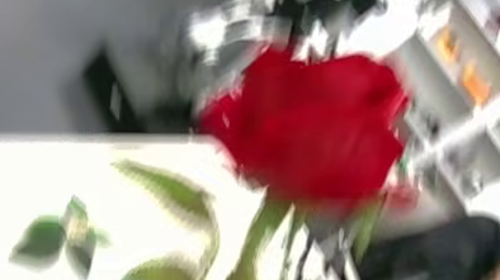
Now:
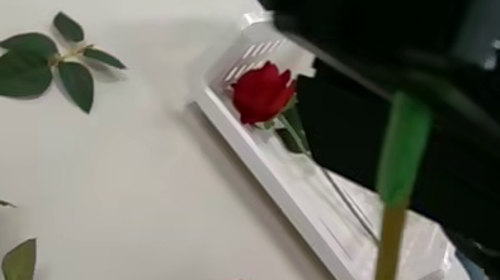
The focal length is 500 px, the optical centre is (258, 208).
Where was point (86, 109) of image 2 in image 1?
[85, 279]
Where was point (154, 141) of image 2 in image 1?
out of view
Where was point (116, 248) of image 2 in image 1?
out of view
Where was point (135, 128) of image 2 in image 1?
out of view
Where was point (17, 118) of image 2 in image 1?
out of view
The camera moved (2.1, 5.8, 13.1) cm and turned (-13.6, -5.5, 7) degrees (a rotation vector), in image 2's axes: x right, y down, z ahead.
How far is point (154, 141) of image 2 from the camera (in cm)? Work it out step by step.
Match in image 1: out of view, so can't triangulate
Depth by eye ≈ 51.6 cm
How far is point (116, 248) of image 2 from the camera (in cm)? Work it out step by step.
Match in image 1: out of view, so can't triangulate
Depth by eye ≈ 41.4 cm
